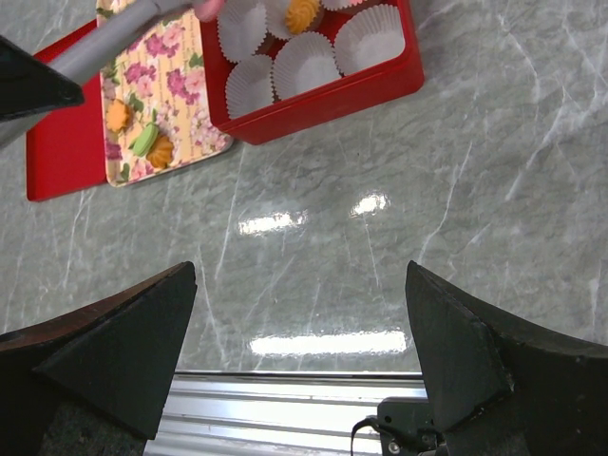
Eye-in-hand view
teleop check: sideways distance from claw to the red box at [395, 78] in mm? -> right by 74 millimeters
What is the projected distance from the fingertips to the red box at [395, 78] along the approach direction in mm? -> 216 millimeters
